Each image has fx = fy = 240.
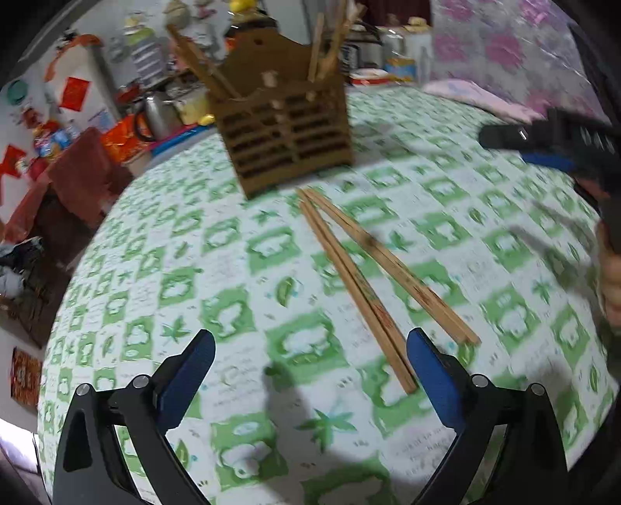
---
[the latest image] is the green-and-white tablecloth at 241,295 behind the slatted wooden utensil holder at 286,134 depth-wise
no
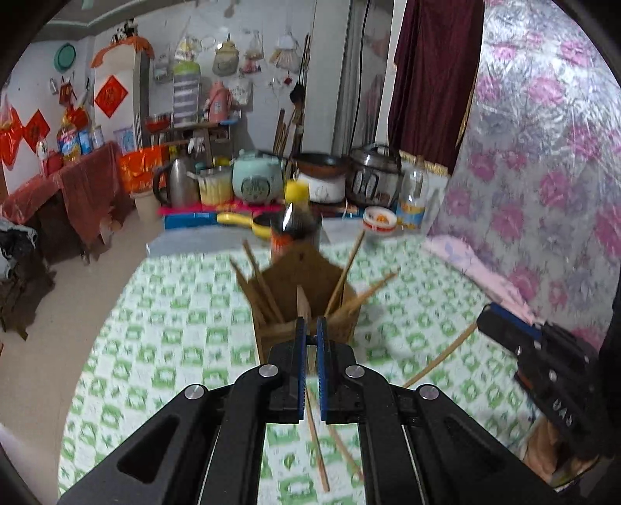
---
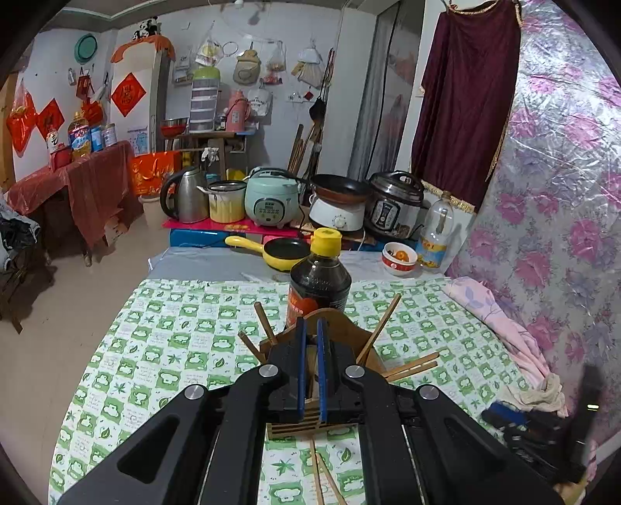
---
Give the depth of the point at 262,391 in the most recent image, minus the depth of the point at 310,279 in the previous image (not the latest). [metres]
-0.264 metres
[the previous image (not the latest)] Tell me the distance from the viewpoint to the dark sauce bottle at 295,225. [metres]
approximately 0.315 metres
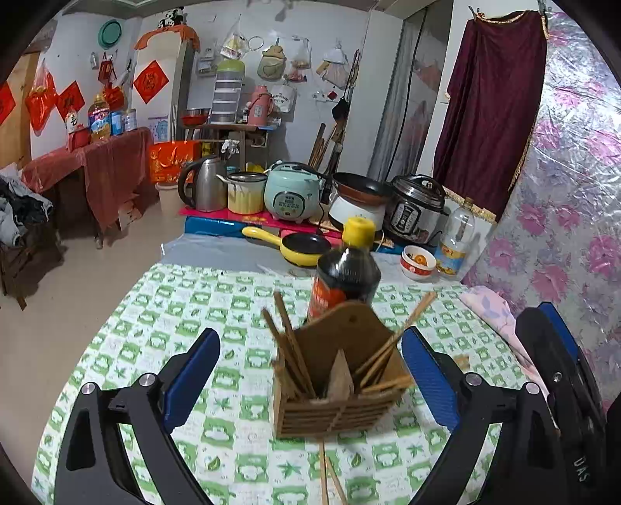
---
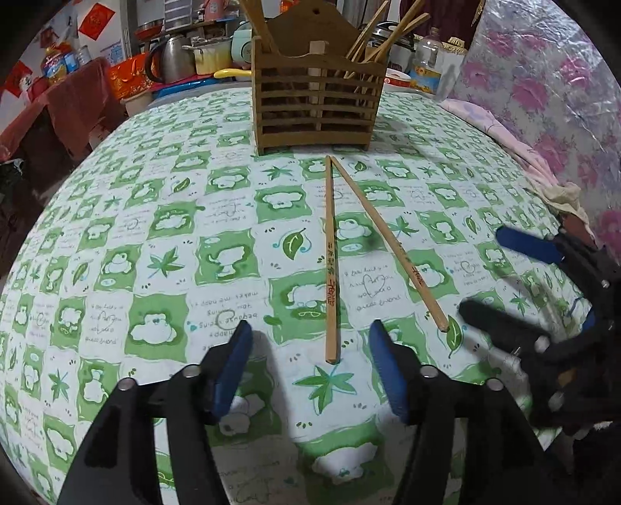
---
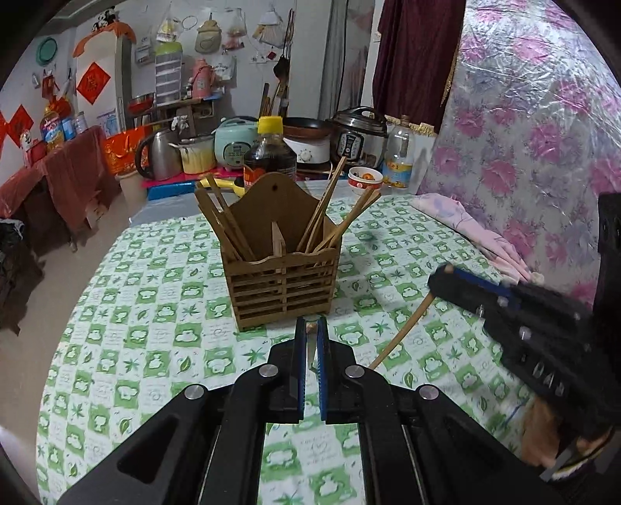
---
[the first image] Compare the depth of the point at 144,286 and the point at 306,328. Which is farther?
the point at 144,286
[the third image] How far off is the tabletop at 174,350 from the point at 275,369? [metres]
approximately 0.400 metres
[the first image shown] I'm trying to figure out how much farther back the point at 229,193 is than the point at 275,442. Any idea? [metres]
approximately 0.175 metres
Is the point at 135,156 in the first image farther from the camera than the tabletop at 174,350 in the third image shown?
yes
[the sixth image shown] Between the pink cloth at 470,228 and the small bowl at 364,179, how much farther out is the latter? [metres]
approximately 0.208 metres
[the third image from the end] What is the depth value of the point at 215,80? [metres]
approximately 1.385 metres
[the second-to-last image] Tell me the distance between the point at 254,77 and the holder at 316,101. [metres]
approximately 0.071 metres
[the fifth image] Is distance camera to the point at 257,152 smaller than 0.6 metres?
yes
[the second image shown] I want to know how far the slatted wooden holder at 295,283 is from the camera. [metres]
approximately 0.331 metres
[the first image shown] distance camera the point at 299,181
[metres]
approximately 0.262 metres
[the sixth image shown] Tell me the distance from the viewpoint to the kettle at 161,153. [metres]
approximately 0.756 metres
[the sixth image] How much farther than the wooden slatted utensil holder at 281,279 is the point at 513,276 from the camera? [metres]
approximately 0.154 metres
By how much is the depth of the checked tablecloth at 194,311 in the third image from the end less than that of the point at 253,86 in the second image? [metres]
1.307 metres
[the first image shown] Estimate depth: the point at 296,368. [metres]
approximately 0.130 metres
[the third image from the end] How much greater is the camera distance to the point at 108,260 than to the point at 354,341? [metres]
approximately 0.891 metres
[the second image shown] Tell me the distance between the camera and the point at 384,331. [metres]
approximately 0.438 metres
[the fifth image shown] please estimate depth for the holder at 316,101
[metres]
approximately 0.210 metres
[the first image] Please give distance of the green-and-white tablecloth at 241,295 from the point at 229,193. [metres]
approximately 0.161 metres
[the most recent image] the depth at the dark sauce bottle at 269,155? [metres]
approximately 0.274 metres
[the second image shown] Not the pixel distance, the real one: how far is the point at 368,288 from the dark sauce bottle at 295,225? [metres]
approximately 0.305 metres
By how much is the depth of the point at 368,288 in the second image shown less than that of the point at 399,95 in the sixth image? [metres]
0.251 metres
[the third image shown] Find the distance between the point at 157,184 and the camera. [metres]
approximately 1.503 metres
